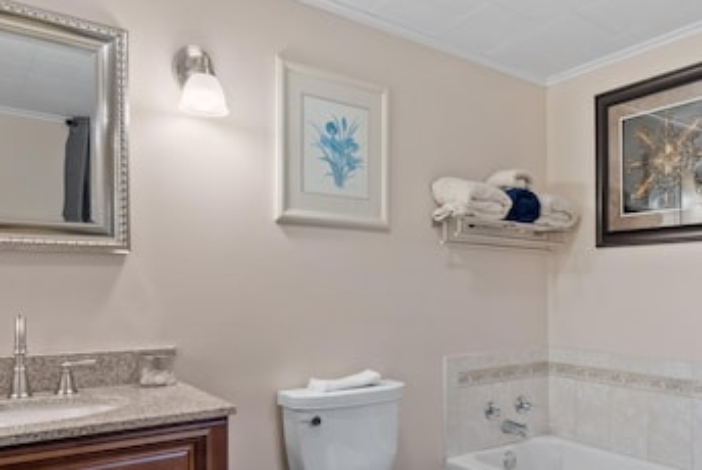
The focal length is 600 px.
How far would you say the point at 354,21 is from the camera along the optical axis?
8.31 ft

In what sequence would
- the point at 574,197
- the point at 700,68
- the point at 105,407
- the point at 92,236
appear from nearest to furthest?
the point at 105,407 < the point at 92,236 < the point at 700,68 < the point at 574,197

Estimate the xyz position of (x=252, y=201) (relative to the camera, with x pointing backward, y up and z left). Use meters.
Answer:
(-2.25, 0.11, 0.33)

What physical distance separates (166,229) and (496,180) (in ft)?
4.70

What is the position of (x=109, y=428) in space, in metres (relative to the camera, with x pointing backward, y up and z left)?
(-1.40, -0.43, 0.51)

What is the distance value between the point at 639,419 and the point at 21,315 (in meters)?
2.35

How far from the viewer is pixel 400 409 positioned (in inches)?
96.9

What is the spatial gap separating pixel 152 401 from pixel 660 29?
7.79 ft

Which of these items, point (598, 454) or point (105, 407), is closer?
point (105, 407)

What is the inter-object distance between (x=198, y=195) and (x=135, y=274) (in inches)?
13.0

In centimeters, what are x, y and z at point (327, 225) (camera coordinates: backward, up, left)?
(-238, 3, 7)

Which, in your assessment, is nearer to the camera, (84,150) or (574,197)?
(84,150)

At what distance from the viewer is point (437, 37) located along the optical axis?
106 inches

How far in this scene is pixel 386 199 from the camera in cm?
251

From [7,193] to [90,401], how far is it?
2.07 feet

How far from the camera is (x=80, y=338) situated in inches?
76.7

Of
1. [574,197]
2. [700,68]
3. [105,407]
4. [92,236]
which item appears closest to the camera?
[105,407]

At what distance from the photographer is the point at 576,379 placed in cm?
278

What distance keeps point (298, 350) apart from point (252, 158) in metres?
0.72

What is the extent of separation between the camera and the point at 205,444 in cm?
152

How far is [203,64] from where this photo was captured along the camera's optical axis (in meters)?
2.12

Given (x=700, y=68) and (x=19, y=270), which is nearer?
(x=19, y=270)

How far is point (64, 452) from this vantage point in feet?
4.49
